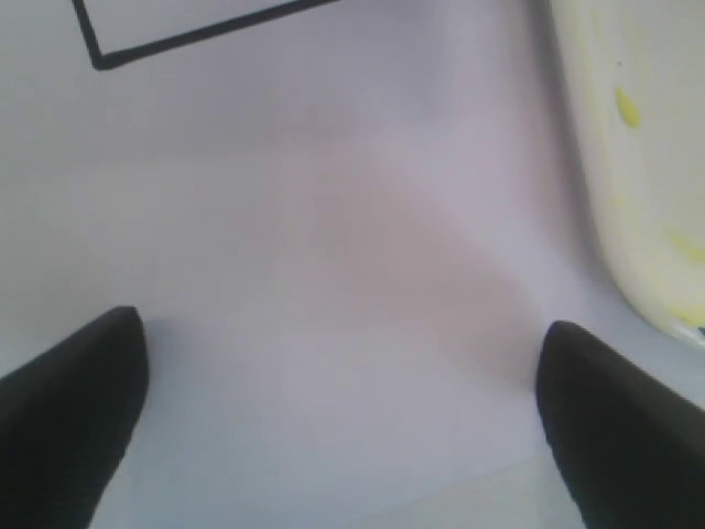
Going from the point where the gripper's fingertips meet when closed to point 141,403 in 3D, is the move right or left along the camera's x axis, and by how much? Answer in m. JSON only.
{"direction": "left", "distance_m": 0.045}

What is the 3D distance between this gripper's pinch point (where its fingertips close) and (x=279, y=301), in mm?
25

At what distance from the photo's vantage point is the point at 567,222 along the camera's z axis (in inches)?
5.14

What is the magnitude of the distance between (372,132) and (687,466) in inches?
3.49

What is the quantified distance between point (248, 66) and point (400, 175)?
4.4 cm

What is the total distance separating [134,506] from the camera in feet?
0.415

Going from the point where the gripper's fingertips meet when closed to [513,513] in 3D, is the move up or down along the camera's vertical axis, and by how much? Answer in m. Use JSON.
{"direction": "down", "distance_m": 0.032}

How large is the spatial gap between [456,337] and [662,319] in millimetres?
47

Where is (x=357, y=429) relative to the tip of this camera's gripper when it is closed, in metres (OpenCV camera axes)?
(0.002, 0.012, 0.007)

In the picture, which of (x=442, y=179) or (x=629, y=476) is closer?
(x=629, y=476)

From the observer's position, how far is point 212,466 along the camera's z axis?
127 mm

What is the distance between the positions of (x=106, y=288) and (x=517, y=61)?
0.111 metres

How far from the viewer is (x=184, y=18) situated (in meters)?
0.130

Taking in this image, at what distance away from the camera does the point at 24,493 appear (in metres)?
0.078

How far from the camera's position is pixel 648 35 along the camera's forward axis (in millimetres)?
131

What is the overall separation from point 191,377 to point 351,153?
0.212 feet

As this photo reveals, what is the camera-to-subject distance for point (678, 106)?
0.130m

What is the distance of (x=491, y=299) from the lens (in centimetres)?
12.9

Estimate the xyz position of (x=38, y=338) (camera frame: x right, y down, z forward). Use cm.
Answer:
(-7.2, 2.3, 12.7)

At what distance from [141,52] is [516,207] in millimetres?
96

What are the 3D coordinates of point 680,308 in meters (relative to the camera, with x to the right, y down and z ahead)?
(0.076, 0.015, 0.126)

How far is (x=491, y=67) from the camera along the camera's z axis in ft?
0.434

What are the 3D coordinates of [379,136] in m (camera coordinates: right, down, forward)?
(0.007, -0.025, 0.129)
